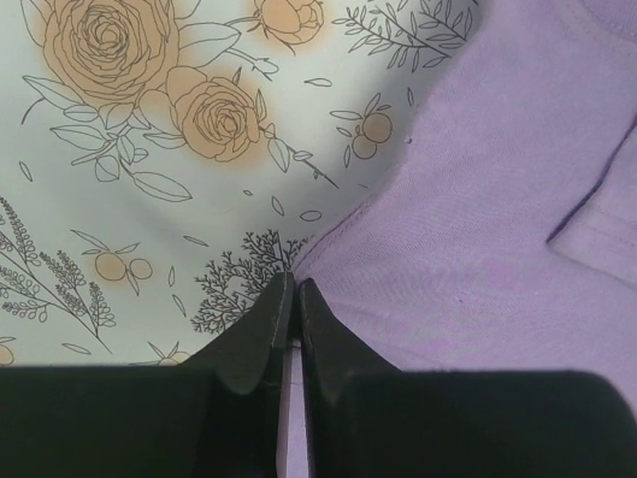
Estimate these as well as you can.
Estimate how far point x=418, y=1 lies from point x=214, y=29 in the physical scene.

63 millimeters

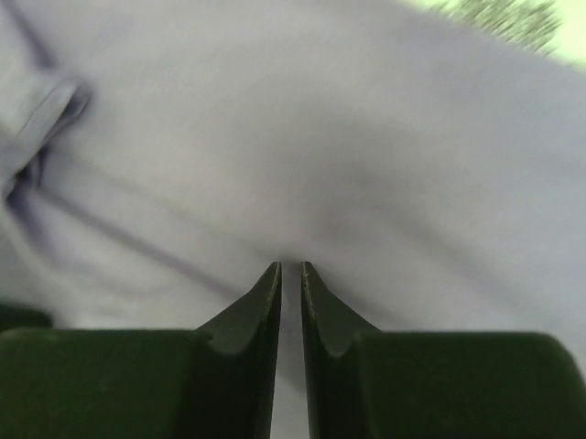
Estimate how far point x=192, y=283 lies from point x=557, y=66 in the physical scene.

170 millimeters

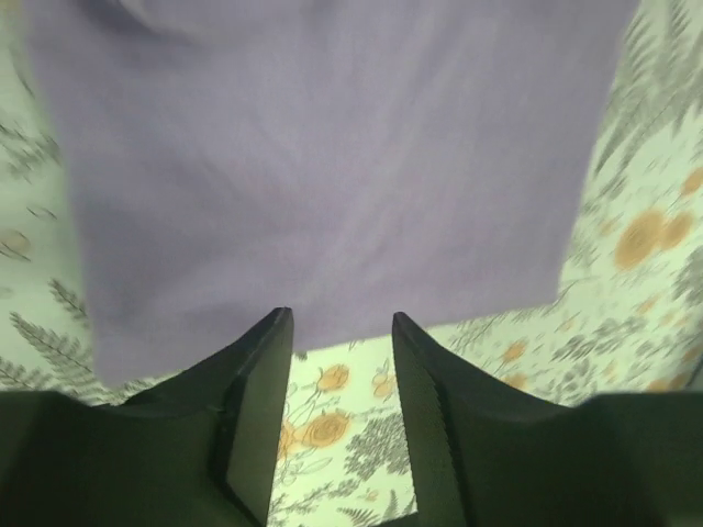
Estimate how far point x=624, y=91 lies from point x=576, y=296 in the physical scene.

136 millimeters

